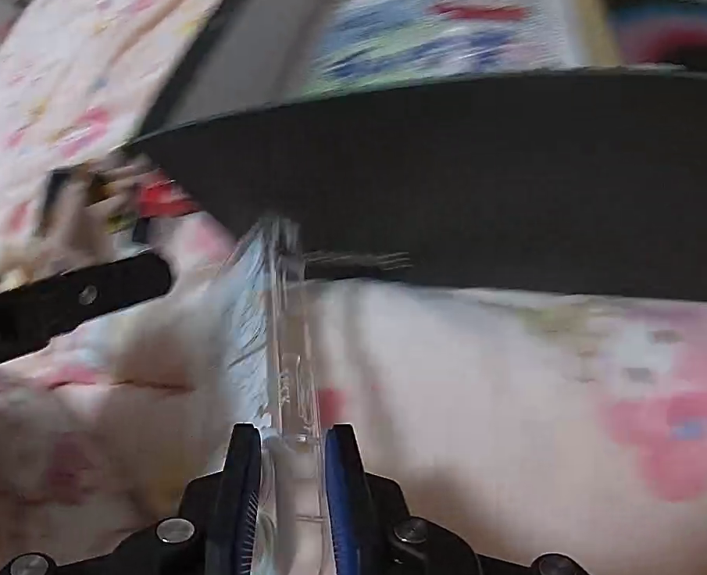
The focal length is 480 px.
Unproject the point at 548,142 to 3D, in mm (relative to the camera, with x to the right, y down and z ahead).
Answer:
(50, -37, 114)

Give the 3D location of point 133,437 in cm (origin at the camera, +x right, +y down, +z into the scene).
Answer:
(-10.4, 7.1, 20.6)

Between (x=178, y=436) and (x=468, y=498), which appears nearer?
(x=468, y=498)

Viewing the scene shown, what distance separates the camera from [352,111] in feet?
0.41

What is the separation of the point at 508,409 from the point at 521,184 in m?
0.08

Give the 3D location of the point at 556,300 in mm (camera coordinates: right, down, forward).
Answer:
(75, 4, 169)

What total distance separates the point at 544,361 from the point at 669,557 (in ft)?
0.27

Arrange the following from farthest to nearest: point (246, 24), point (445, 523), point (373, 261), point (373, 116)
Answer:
point (246, 24) > point (373, 261) > point (445, 523) > point (373, 116)

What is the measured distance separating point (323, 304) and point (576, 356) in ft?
0.34

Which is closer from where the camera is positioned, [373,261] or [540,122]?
[540,122]

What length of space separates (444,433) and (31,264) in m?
0.33

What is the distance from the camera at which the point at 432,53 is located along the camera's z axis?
0.21 m

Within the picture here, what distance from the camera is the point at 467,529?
0.14m

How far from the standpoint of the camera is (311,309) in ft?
0.68

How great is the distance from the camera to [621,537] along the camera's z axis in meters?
0.12

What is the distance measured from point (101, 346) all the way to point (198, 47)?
0.532ft

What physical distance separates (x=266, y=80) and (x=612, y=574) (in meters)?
0.27

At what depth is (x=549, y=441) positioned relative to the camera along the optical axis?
0.485ft

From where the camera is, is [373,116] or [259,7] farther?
[259,7]

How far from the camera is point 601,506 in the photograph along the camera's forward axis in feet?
0.43

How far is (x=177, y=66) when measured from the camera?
179mm

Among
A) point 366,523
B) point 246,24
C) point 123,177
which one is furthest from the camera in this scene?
point 123,177

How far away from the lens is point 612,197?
122 mm
